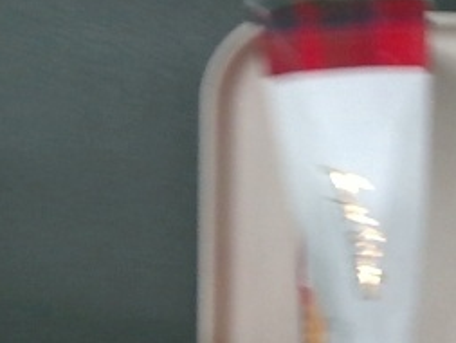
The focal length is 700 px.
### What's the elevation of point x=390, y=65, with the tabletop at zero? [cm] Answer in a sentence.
It's 11.4 cm up.

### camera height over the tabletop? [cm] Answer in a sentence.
It's 26.9 cm up.

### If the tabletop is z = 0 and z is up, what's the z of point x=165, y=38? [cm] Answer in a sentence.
Its height is 0.0 cm.

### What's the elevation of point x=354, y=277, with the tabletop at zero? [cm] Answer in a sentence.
Its height is 11.8 cm.

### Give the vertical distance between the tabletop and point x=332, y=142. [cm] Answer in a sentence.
Its height is 11.8 cm.

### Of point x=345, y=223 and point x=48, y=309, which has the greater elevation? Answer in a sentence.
It's point x=345, y=223.

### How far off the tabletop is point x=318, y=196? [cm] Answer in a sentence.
Its height is 11.7 cm.

